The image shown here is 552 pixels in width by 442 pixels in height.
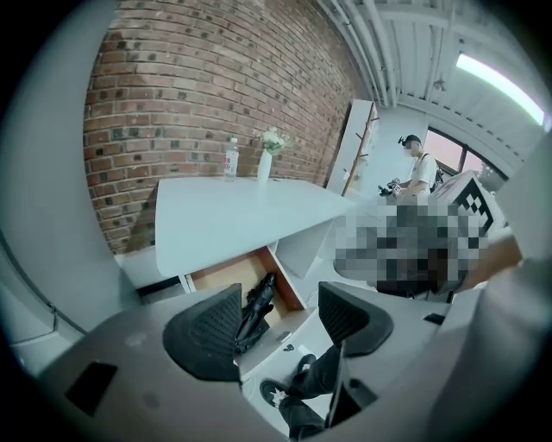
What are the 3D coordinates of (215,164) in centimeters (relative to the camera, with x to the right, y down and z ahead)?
(-35.2, -31.3, 65.4)

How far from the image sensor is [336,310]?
0.212 feet

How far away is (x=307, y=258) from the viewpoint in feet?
3.242

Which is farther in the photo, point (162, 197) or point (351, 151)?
point (351, 151)

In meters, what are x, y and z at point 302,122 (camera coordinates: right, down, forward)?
(0.198, -0.811, 0.917)

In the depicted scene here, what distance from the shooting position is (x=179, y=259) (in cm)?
18.8

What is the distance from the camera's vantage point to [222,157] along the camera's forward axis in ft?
2.171

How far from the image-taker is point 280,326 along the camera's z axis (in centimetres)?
35.7

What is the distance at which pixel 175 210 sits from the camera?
1.015ft

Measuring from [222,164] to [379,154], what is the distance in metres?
2.543

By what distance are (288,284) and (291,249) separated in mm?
670

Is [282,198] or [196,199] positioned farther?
[282,198]

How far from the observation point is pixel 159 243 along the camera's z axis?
0.654ft

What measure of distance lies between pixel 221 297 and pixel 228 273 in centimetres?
41.5

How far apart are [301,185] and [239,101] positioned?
712mm

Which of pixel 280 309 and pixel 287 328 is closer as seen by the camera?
pixel 287 328

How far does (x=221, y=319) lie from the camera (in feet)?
0.205
